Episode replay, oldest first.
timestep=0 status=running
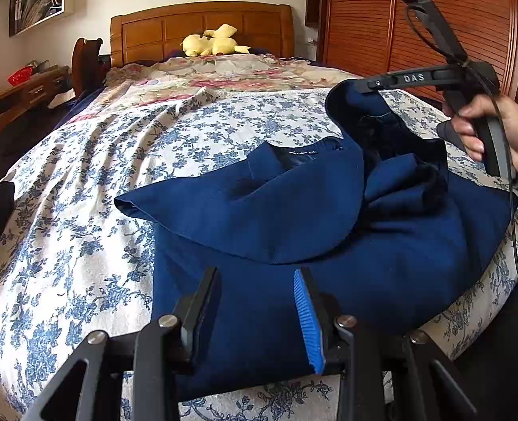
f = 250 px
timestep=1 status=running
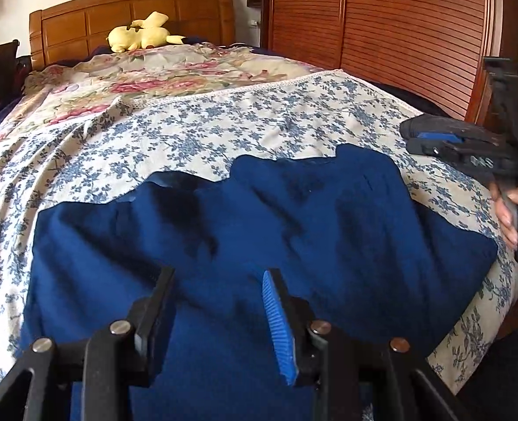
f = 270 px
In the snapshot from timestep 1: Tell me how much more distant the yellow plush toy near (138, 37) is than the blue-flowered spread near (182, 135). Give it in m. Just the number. 0.739
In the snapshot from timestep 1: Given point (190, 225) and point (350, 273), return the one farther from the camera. point (190, 225)
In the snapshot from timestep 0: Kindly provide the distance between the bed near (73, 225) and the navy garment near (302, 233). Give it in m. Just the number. 0.292
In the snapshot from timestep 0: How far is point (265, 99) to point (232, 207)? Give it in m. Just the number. 0.617
